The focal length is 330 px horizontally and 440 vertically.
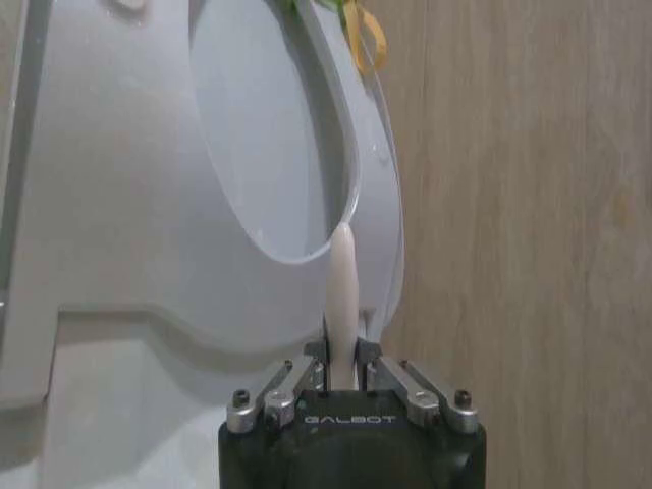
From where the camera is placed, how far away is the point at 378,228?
397mm

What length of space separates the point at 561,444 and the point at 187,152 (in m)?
0.65

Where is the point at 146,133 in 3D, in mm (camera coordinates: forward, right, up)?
(214, -119, 55)

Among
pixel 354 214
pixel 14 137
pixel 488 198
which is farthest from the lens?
pixel 488 198

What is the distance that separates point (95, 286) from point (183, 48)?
137mm

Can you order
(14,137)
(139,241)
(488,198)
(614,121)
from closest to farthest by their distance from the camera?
(14,137)
(139,241)
(614,121)
(488,198)

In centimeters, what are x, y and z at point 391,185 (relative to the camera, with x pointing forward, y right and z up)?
(42.2, 8.0, 5.9)

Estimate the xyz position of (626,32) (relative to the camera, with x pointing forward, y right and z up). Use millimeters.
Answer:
(539, 488, 265)

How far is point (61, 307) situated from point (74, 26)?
123 millimetres

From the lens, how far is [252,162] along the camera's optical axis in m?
0.36

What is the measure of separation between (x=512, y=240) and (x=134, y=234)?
62.2 centimetres

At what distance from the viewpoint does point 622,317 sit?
19.96 inches

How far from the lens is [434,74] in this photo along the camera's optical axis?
0.76 meters

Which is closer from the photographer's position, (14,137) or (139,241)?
(14,137)

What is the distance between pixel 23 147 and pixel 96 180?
0.03 metres

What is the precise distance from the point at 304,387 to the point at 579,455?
23.88 inches

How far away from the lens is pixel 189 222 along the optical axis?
0.775 feet

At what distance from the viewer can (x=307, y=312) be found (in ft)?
1.09

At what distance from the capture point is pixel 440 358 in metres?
0.70

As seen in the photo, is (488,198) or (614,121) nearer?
(614,121)

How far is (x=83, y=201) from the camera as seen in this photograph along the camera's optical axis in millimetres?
193

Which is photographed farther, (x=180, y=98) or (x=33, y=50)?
(x=180, y=98)

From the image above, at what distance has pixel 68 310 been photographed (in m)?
0.20
